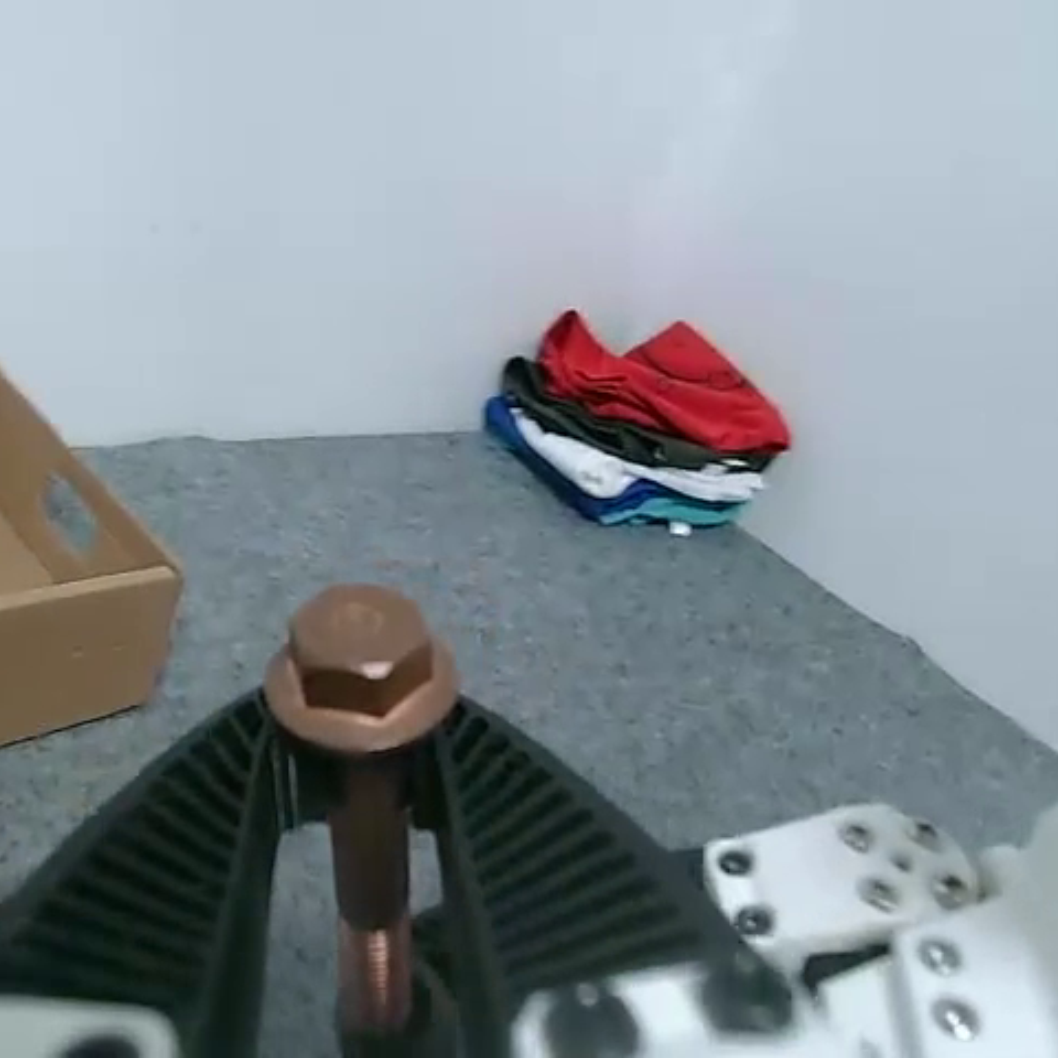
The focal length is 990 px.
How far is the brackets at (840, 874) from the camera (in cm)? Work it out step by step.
True size ≈ 2.1 cm
Edges: (824, 814), (859, 946)
Apparent size = √((859 − 824)² + (946 − 814)²) = 137 px
Depth = focal length × true size / apparent size = 990 × 2.1 / 137 = 15.2 cm
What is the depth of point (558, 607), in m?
0.584
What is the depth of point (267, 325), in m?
0.612
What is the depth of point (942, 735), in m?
0.594
